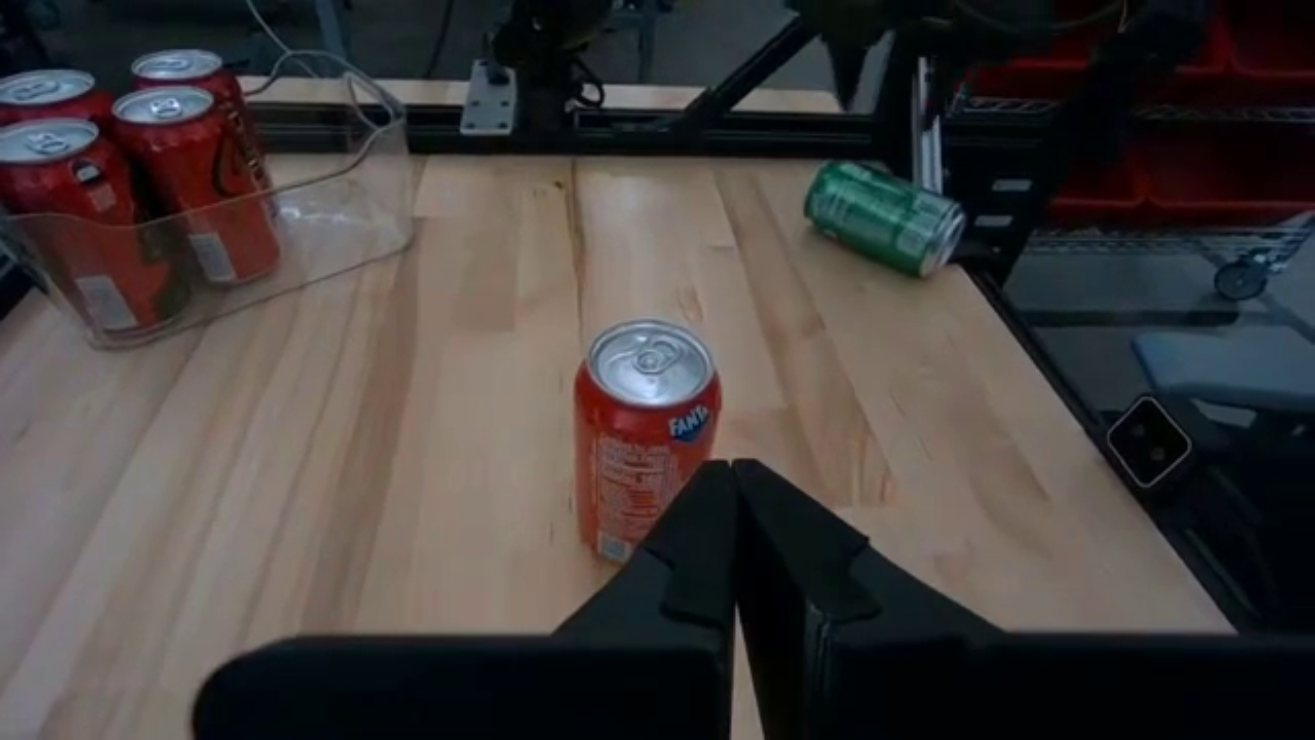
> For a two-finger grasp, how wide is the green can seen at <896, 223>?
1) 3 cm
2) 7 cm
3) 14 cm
2
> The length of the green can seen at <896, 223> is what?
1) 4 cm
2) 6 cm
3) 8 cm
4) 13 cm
4
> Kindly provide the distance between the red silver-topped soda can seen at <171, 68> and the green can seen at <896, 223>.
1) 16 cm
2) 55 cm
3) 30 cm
2
